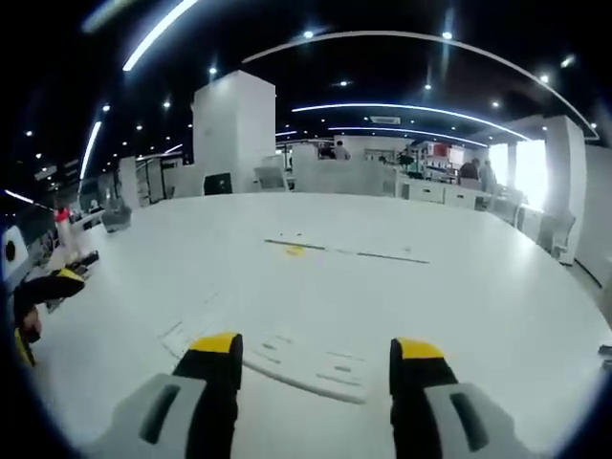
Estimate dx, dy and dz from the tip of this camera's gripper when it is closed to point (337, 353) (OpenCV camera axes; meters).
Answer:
(0.007, 0.029, 0.010)

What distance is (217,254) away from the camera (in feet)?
0.988

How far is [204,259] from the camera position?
0.937ft

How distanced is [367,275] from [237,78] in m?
3.215

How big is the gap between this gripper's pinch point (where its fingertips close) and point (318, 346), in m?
0.033

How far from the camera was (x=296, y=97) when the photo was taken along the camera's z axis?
3403 mm

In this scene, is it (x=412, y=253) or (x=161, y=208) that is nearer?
(x=412, y=253)

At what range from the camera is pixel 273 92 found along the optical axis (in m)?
2.763

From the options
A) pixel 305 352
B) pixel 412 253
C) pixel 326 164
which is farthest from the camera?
pixel 326 164

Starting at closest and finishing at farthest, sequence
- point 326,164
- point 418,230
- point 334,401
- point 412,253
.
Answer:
point 334,401 → point 412,253 → point 418,230 → point 326,164

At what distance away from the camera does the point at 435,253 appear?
274mm

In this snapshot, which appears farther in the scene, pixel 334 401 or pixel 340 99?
pixel 340 99

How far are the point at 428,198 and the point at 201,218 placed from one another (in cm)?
203.0

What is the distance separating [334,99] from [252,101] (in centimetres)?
199.4

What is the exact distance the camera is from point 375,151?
15.327 feet

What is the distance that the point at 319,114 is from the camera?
4269 millimetres

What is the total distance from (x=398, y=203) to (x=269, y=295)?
54.3cm

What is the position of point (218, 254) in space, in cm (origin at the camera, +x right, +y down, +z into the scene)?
(-15.4, 1.8, 30.1)

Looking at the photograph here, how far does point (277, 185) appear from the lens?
254.6 centimetres

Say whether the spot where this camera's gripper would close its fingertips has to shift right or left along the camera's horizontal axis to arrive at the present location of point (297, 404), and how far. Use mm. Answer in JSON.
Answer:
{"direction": "left", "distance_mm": 21}

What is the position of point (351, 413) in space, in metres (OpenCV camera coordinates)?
(0.024, 0.105, 0.090)

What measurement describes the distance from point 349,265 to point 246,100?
10.315 feet

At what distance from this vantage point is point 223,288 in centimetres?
21.8

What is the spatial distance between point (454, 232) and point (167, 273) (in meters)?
0.539

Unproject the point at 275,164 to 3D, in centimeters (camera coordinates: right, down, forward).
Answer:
(-51.7, -108.4, 259.8)

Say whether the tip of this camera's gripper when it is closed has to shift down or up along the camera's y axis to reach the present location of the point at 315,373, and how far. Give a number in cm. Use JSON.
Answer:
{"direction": "down", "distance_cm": 3.7}

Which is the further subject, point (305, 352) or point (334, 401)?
point (305, 352)
